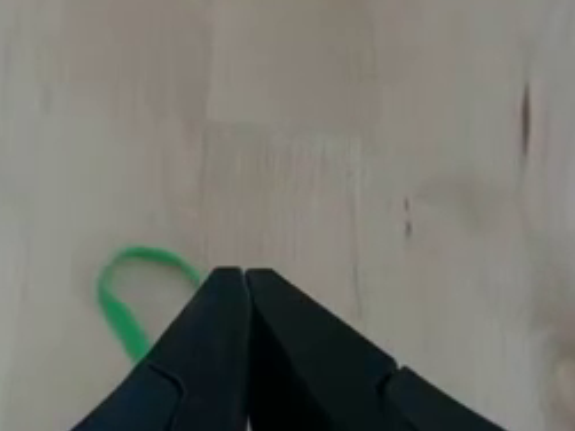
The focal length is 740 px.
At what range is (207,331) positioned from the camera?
0.083 m

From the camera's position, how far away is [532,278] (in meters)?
0.224

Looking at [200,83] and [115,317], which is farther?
[200,83]

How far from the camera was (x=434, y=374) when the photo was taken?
0.686ft

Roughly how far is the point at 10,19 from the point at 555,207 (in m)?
0.171

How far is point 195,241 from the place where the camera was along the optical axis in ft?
0.674

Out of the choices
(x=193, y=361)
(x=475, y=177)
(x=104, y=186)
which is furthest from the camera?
(x=475, y=177)

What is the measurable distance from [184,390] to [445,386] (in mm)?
152

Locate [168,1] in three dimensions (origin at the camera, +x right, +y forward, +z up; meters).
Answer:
(-0.037, 0.226, 0.067)

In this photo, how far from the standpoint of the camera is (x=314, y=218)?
0.215 meters

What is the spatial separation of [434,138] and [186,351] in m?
0.167

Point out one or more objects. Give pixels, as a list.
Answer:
- single green rubber band (140, 299)

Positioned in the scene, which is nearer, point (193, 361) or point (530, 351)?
point (193, 361)

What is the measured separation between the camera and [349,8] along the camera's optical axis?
239 mm

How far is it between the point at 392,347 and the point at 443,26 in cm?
10.3

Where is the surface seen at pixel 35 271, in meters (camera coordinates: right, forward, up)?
(-0.068, 0.193, -0.015)

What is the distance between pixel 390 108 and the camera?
0.231 metres

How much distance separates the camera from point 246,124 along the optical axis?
0.219 metres
